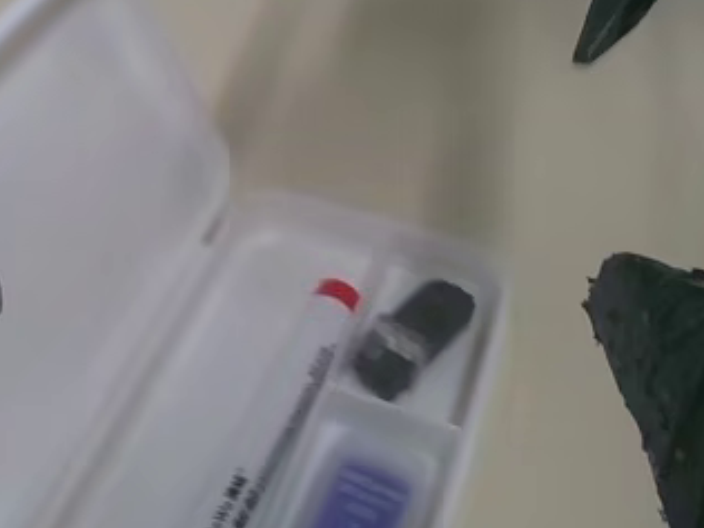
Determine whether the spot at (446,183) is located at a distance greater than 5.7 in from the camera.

yes

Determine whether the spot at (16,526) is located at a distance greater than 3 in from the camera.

yes

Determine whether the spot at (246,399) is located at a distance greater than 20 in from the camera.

no

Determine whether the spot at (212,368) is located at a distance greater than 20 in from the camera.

no

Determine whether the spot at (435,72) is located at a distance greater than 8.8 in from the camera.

yes

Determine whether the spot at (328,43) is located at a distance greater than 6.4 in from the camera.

yes

